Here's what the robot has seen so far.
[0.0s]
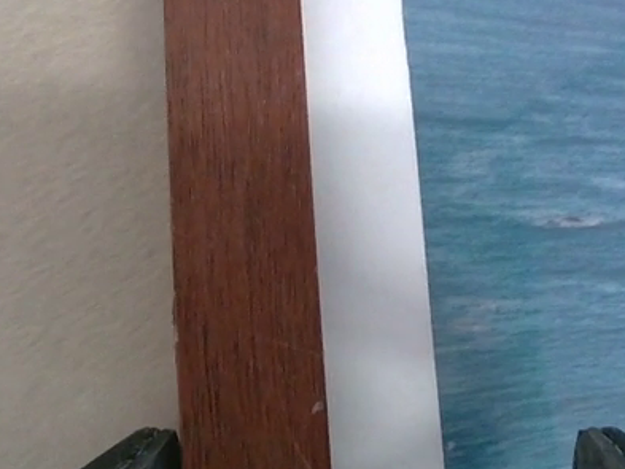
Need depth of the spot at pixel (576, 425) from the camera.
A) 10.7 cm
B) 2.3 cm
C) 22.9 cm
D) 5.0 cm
A

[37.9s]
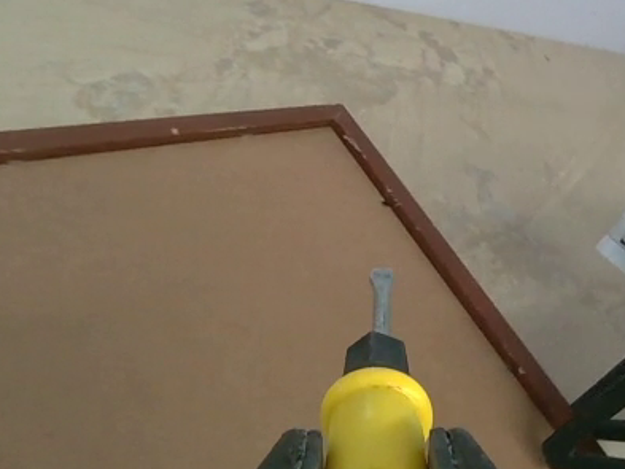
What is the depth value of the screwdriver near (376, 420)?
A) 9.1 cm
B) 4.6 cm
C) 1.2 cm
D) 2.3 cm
A

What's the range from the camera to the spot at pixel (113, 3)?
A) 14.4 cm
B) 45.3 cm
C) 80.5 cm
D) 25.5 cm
B

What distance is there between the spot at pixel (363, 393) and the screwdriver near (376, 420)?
0.9 cm.

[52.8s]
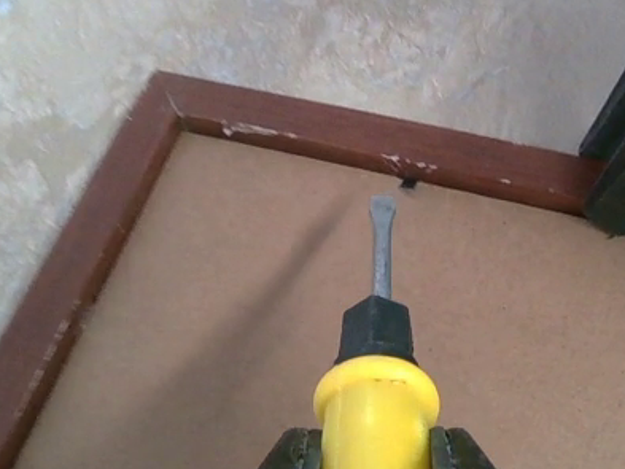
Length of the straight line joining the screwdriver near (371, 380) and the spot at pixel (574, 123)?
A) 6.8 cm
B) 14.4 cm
B

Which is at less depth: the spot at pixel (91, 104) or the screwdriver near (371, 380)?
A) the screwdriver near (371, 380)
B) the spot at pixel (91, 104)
A

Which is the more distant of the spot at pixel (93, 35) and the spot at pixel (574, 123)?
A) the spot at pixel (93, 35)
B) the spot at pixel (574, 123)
A

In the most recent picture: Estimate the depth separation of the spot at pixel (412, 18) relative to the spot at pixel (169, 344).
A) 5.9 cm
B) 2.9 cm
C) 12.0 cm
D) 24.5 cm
A

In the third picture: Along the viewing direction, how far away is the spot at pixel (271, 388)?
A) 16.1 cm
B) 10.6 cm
A

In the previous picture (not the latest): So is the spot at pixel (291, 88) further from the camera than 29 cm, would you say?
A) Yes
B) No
A

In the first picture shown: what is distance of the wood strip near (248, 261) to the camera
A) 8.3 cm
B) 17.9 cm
A

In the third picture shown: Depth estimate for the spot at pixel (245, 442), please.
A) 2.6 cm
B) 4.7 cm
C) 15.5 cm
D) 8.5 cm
C

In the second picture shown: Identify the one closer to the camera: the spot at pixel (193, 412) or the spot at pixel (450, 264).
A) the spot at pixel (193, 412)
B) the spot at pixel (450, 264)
A

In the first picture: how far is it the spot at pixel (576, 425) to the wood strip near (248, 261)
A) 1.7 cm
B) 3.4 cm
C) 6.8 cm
C

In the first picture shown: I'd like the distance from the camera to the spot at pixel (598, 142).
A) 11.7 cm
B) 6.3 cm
A

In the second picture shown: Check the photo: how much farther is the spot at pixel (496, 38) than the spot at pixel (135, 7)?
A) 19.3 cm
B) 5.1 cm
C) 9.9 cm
A

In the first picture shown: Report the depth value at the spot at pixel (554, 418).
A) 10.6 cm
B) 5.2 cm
A

